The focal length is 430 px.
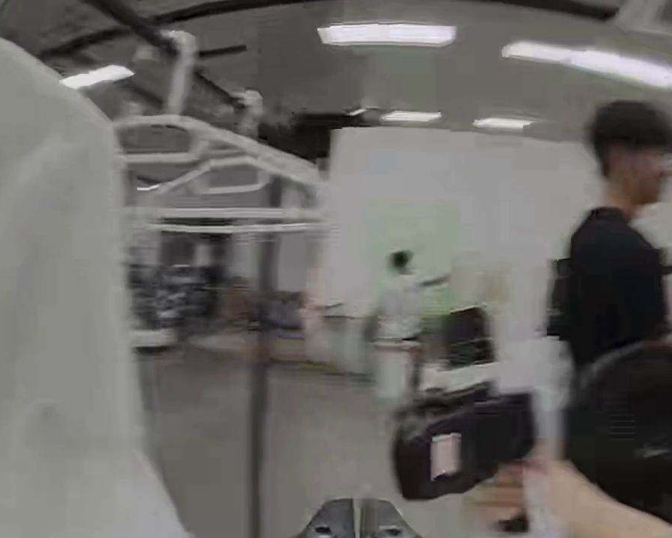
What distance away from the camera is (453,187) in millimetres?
4027

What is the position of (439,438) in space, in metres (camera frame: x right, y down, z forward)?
(0.058, 0.095, 0.223)

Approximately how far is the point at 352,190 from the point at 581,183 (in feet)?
7.579

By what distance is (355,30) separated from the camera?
3.981m

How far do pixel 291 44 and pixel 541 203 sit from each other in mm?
3080

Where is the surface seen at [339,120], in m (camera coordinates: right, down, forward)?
(0.031, -1.860, 5.202)

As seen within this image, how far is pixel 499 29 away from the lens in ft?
11.419

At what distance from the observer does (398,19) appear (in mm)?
3743

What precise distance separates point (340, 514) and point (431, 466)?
14.8 centimetres

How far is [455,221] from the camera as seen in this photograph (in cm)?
384.4

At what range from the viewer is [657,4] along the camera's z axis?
245.2cm

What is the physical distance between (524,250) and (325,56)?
2930 mm

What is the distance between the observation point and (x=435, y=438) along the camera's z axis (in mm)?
223

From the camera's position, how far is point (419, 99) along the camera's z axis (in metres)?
4.577

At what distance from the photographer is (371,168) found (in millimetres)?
4532

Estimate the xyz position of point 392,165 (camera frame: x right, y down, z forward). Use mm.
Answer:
(582, -1101, 4438)

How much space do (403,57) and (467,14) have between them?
0.861 m

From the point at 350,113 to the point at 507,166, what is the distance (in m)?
2.064
